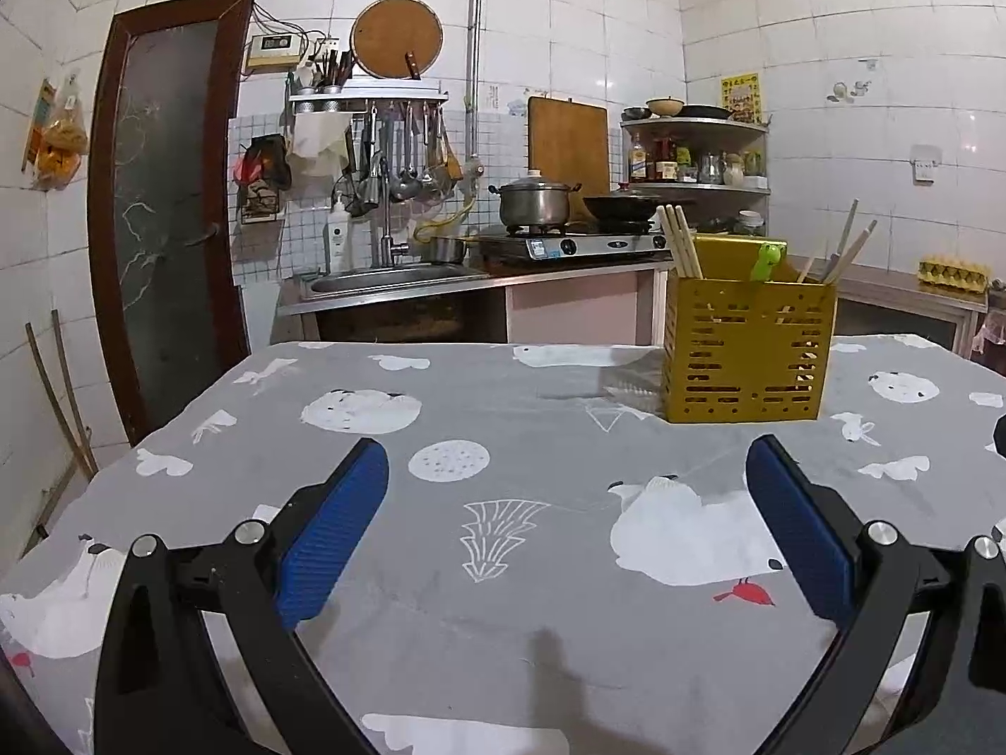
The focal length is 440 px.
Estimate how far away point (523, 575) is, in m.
0.203
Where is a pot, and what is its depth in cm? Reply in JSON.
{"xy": [533, 206], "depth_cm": 141.9}
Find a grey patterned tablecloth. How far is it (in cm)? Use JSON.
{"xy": [494, 435], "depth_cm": 35.1}
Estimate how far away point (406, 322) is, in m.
1.126
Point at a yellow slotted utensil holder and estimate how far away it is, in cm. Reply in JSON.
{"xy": [747, 350], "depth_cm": 35.7}
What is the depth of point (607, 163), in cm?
200.6
